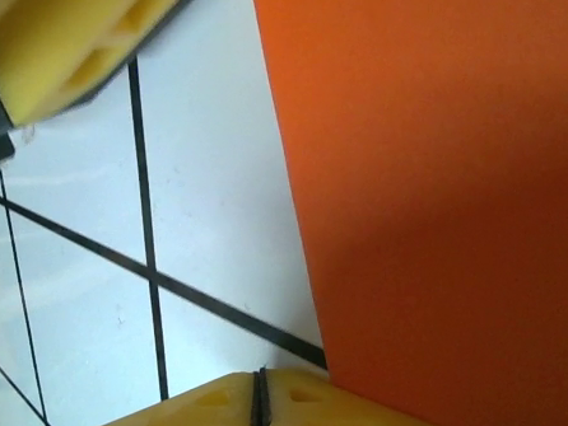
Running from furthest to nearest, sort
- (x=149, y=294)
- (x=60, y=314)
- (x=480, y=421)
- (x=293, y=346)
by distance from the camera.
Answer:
(x=60, y=314) > (x=149, y=294) > (x=293, y=346) > (x=480, y=421)

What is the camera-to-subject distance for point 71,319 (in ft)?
0.532

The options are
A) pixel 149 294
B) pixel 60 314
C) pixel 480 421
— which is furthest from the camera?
pixel 60 314

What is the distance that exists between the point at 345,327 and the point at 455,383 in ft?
0.058

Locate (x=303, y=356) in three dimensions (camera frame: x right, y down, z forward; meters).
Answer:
(0.003, 0.025, 0.089)

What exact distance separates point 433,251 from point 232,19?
4.9cm

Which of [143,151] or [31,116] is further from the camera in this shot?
[143,151]

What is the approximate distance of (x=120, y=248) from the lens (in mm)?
127

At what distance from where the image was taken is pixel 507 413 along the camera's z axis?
0.064 meters

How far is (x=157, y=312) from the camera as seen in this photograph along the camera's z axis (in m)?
0.121

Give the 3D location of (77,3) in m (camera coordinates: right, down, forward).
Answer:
(-0.026, -0.027, 0.062)

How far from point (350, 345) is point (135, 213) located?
0.063m

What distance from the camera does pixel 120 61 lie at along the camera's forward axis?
8.6 cm

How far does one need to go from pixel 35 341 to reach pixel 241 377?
0.485ft

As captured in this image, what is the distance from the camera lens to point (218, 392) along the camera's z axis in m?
0.080

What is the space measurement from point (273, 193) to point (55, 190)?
0.092 metres

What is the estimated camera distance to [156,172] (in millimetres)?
108

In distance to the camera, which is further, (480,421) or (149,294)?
(149,294)

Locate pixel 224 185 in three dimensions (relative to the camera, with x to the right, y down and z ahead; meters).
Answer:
(-0.011, -0.005, 0.093)

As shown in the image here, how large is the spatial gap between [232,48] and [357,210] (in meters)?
0.035

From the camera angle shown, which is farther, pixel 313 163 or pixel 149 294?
pixel 149 294

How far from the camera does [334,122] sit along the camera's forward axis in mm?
72

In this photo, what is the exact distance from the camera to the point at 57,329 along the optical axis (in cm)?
17.4
